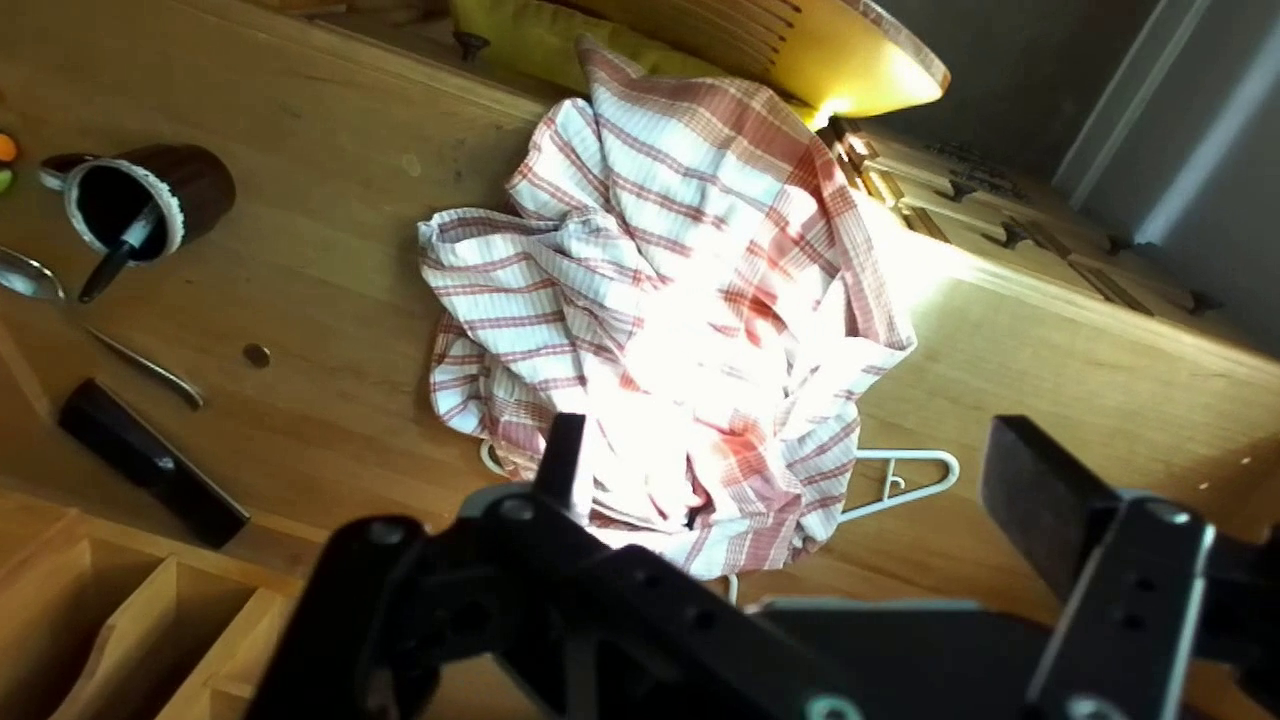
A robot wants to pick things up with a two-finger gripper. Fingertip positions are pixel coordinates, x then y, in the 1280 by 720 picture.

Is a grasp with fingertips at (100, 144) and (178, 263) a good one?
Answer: Yes

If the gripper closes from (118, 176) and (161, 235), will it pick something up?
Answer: No

